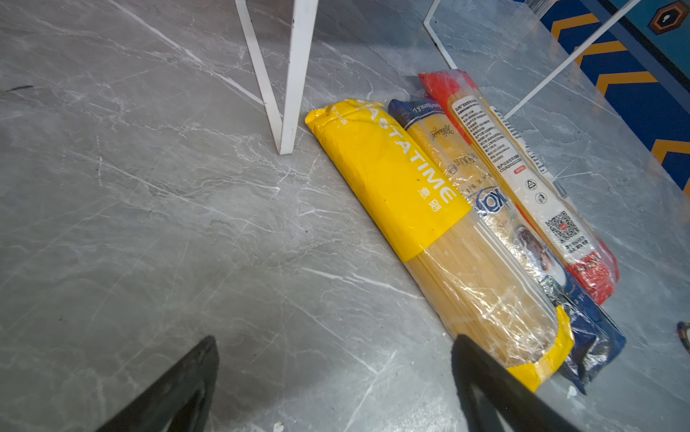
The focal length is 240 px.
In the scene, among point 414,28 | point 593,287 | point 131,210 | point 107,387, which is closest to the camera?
point 107,387

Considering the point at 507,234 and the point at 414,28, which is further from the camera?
the point at 414,28

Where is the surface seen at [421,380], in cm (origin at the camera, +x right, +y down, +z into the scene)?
(6.1, 11.6, 17.9)

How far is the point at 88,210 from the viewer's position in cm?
16.2

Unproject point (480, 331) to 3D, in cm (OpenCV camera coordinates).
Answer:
(10.5, 8.2, 17.8)

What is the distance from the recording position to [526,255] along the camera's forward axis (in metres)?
0.21

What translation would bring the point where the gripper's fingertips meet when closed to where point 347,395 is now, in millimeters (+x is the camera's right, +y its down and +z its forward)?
(5, 64, 67)

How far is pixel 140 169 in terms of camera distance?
18.2 centimetres

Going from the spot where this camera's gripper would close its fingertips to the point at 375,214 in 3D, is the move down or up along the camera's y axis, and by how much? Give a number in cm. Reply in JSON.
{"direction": "up", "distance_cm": 4.8}

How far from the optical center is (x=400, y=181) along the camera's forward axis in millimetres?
208

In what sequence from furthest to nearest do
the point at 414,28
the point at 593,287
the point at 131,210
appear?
1. the point at 414,28
2. the point at 593,287
3. the point at 131,210

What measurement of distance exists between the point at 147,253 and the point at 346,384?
15.7 centimetres

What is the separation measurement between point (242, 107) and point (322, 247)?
0.15 m

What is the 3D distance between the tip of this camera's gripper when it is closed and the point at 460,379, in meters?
0.05

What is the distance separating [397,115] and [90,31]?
0.959 ft

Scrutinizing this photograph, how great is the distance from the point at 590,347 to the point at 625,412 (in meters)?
0.09

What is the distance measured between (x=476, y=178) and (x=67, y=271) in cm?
31.8

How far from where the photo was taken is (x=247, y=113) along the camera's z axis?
23.0 cm

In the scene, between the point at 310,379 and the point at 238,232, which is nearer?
the point at 310,379

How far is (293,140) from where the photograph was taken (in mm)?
207

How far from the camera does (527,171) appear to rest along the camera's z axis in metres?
0.26

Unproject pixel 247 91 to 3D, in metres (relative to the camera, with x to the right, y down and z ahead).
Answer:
(-0.091, -0.112, 0.240)

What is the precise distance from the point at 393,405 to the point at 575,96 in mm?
590

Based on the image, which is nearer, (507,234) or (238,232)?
(238,232)

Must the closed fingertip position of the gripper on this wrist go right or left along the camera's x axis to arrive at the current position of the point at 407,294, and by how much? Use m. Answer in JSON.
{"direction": "right", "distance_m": 0.057}

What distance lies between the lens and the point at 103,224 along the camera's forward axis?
16.1 cm

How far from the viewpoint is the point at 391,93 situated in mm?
301
